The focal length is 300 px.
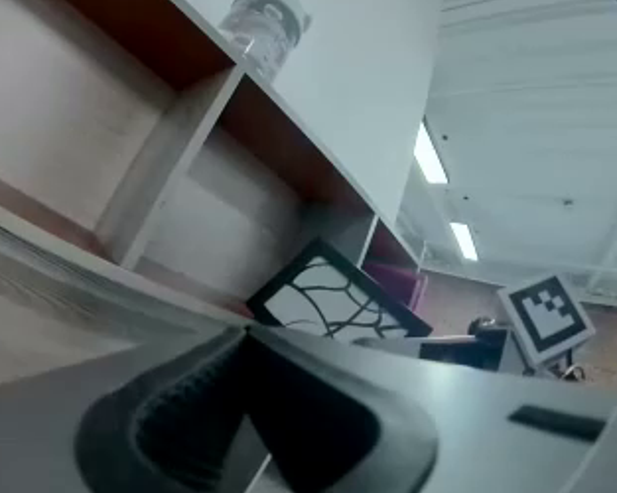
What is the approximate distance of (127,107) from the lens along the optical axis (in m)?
0.272

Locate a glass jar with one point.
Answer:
(265, 28)

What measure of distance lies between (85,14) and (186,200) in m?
0.260

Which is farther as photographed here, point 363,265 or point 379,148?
point 379,148

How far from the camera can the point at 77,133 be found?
0.239 m

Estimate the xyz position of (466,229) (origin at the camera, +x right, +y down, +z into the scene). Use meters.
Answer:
(1.828, -0.141, 3.410)

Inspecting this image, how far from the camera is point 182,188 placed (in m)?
0.352

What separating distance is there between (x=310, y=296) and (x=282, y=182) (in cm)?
23.5

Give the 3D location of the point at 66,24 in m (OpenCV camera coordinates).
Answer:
(-0.251, -0.229, 0.189)

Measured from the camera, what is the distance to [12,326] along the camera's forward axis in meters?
0.229

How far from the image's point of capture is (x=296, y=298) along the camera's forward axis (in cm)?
31.8

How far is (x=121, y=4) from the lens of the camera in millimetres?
178

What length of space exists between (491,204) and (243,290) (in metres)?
3.724

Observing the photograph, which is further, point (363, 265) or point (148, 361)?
point (363, 265)

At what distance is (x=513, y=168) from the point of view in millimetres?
2626

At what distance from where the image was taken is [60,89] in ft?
0.689

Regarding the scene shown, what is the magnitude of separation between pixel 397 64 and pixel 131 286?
851 mm

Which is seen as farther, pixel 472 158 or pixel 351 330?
pixel 472 158
